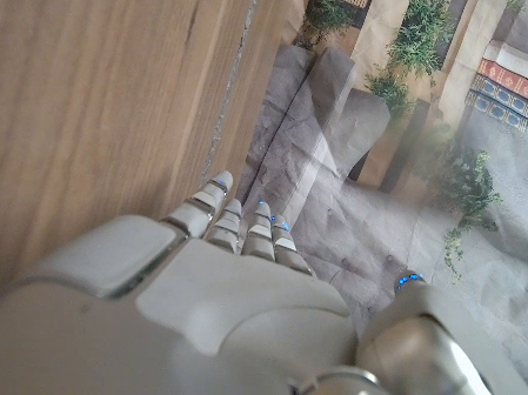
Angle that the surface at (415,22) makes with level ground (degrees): 87
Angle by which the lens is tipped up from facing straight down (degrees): 87
